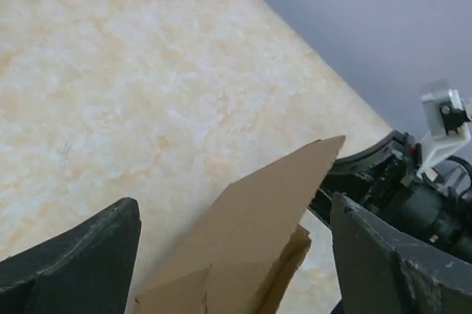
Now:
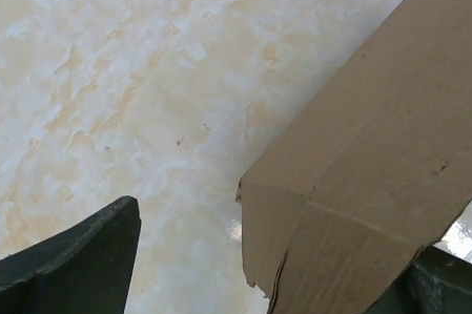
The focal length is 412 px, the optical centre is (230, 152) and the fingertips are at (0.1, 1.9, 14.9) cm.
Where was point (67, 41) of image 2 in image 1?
out of view
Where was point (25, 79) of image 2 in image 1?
out of view
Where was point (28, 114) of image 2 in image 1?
out of view
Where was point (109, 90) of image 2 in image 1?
[0, 229]
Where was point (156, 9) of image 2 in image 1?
[52, 173]
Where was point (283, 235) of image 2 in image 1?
[196, 292]
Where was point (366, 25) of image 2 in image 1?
[201, 209]
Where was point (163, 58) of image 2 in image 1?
[53, 209]
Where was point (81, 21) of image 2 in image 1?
out of view
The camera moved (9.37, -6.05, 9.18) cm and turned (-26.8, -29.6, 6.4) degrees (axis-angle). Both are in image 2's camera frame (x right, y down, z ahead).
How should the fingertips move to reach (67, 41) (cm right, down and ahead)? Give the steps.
In image 1: out of view, so can't triangulate
Estimated depth ≈ 32.7 cm
Right of the camera = (x - centre x) * depth / focal length = (67 - 230) * 32.7 / 412 = -12.9 cm
Down from the camera = (y - centre y) * depth / focal length = (41 - 152) * 32.7 / 412 = -8.8 cm
From the fingertips = (right, down, depth) - fingertips = (-12.9, -8.8, 32.7) - (0.1, 1.9, 14.9) = (-13.0, -10.7, 17.8) cm
Would the fingertips close on that exact spot? no
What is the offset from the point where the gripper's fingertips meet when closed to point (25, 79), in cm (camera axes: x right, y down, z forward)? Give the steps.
In image 1: out of view, so can't triangulate
Estimated depth ≈ 32.4 cm
Right of the camera ≈ -16.2 cm
Down from the camera ≈ -5.9 cm
From the fingertips = (right, down, depth) - fingertips = (-16.2, -5.9, 32.4) - (0.1, 1.9, 14.9) = (-16.3, -7.8, 17.5) cm
Would the fingertips close on that exact spot? no
